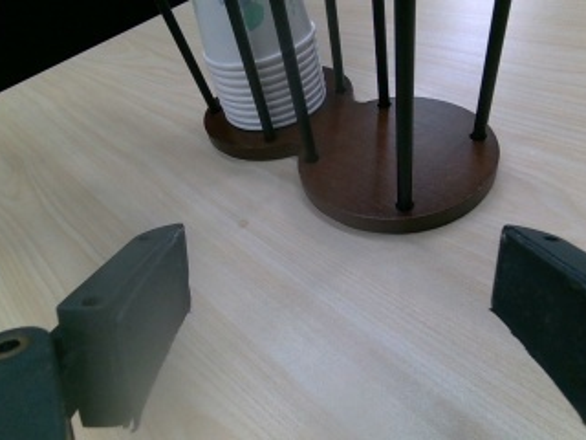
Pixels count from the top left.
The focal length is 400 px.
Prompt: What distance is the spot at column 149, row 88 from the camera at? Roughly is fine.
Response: Around 37 centimeters

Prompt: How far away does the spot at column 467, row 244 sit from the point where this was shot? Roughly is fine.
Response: Around 18 centimeters

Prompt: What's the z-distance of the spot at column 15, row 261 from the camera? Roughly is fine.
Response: Around 24 centimeters

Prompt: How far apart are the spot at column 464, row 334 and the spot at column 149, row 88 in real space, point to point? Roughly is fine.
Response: Around 34 centimeters

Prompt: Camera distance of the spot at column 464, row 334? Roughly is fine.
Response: Around 15 centimeters

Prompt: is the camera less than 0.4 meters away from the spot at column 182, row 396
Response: Yes

